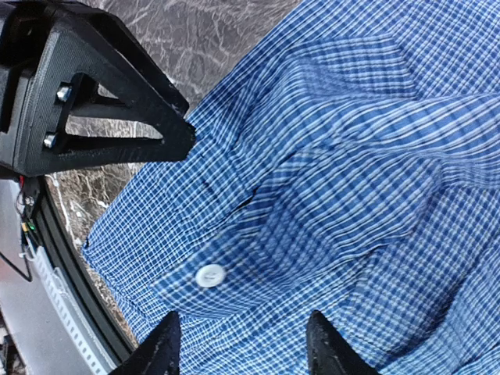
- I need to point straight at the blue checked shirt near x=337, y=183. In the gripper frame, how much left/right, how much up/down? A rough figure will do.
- You'd move 45 mm right and 36 mm up.
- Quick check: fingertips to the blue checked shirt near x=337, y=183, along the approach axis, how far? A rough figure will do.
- The blue checked shirt near x=337, y=183 is 51 mm ahead.
